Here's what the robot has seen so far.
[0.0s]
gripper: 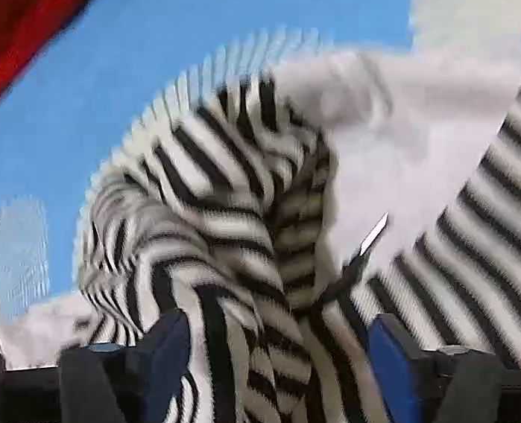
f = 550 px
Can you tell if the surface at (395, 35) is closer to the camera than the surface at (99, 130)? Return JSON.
{"result": true}
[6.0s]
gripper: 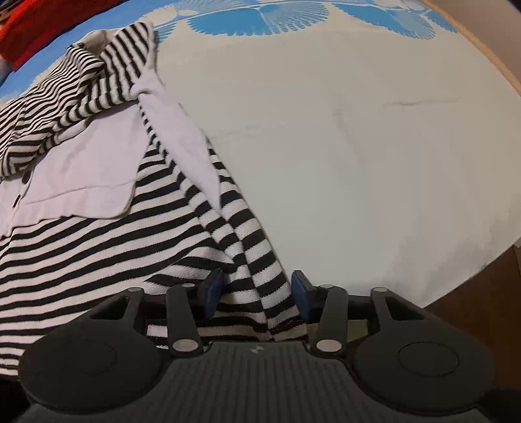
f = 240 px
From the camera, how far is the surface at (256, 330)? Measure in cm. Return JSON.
{"result_cm": 14.6}
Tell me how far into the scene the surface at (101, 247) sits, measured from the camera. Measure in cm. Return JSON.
{"result_cm": 18.3}
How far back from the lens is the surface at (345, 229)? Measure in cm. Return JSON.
{"result_cm": 18.9}
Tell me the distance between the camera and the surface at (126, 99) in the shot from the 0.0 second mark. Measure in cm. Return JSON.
{"result_cm": 50.6}
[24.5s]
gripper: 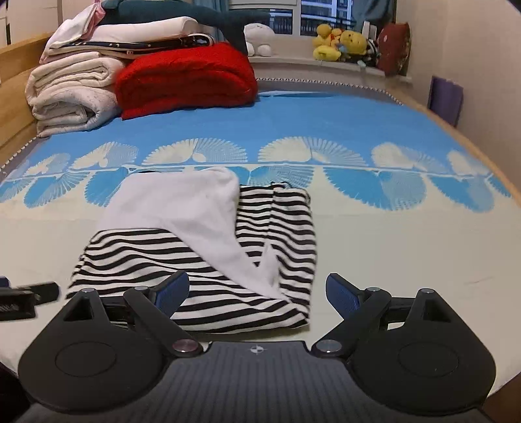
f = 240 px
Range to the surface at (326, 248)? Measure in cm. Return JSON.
{"result_cm": 36.6}
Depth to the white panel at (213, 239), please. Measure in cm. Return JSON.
{"result_cm": 31.5}
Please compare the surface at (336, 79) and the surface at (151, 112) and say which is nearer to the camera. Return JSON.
{"result": "surface at (151, 112)"}
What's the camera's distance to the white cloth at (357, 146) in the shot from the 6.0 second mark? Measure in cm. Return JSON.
{"result_cm": 21.4}
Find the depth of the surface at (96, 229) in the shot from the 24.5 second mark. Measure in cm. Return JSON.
{"result_cm": 31.2}
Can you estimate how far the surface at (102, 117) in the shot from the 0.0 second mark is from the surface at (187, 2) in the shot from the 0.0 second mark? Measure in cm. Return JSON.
{"result_cm": 13.9}
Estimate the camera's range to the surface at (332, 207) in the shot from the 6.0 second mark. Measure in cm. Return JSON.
{"result_cm": 19.5}
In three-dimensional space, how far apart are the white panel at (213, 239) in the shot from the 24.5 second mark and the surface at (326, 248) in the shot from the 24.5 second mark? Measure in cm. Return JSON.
{"result_cm": 17.2}
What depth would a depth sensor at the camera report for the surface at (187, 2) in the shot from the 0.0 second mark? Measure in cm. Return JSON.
{"result_cm": 51.7}
